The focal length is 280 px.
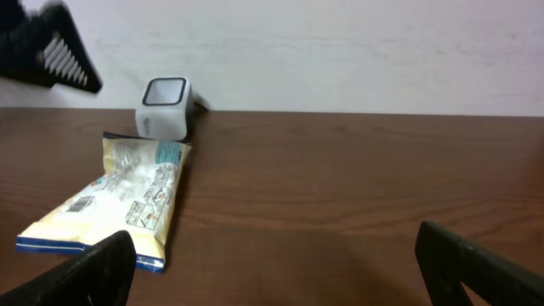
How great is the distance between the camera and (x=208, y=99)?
0.615 meters

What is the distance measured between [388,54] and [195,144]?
1.329ft

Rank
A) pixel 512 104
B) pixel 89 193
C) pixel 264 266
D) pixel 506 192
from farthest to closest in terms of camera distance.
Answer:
pixel 512 104, pixel 506 192, pixel 89 193, pixel 264 266

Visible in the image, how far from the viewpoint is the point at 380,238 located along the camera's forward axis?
30.2cm

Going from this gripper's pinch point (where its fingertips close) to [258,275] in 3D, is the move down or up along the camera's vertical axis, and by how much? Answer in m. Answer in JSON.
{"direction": "down", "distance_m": 0.085}

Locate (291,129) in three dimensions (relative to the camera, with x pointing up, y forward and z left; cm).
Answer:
(4.3, 53.4, -4.3)

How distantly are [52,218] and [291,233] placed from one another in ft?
0.835

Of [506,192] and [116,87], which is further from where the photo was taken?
[116,87]

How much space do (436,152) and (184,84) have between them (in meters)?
0.460

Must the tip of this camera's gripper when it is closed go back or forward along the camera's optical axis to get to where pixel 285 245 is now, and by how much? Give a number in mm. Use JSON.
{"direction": "forward", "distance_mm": 203}

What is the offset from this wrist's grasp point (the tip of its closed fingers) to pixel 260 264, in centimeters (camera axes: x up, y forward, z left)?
(-7.9, 18.3, 0.9)

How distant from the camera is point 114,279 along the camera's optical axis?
7.8 centimetres

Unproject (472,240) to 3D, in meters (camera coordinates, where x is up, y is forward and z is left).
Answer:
(-0.096, 0.296, -0.220)

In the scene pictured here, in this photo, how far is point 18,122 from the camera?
0.585 m

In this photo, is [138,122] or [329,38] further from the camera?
[329,38]

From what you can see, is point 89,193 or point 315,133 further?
point 315,133

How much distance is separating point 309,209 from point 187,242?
0.489 feet

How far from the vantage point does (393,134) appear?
20.04 inches

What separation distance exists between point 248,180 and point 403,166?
0.777ft

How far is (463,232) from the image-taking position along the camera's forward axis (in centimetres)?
30.6

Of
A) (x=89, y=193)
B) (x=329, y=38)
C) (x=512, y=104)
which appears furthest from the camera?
(x=512, y=104)

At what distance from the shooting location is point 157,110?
475 mm

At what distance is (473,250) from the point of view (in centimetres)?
6.9

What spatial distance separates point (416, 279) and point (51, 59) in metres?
0.375

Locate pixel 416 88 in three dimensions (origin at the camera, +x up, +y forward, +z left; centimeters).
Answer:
(12.9, 56.3, -30.1)

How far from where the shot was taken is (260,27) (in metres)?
0.526

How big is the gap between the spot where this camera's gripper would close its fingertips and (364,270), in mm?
213
